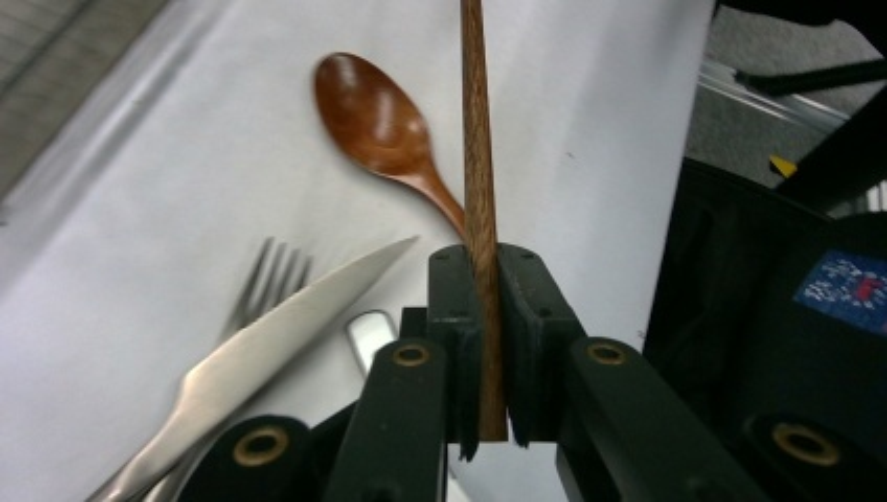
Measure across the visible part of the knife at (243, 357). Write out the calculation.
Real size ≈ 2.0 cm
Endpoints: (229, 342), (267, 383)
Size in pixels = √((267 - 229)² + (383 - 342)²) = 56 px
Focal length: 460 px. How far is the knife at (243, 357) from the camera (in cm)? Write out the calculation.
Distance from the camera = focal length × real size / size in pixels = 460 × 2.0 / 56 = 16.4 cm
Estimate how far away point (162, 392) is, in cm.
16.6
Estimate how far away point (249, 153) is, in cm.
20.1
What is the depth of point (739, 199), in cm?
34.1
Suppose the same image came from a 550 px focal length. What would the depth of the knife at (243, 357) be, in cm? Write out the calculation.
Distance from the camera = focal length × real size / size in pixels = 550 × 2.0 / 56 = 19.6 cm
